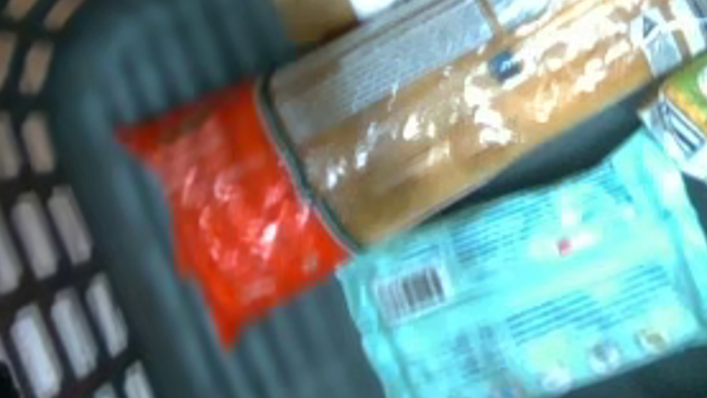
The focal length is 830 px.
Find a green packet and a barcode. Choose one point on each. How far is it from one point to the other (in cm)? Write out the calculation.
Green packet: pixel (550, 289), depth: about 31.7 cm
Barcode: pixel (414, 292), depth: about 32.2 cm
Offset across the image: about 5.2 cm
Depth offset = 32.2 - 31.7 = 0.5 cm
Straight-line distance = sqrt(offset across the image^2 + depth offset^2) = sqrt(5.2^2 + 0.5^2) = 5.2 cm
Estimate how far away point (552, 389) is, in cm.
31.4
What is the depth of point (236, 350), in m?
0.33
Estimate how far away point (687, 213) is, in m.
0.32
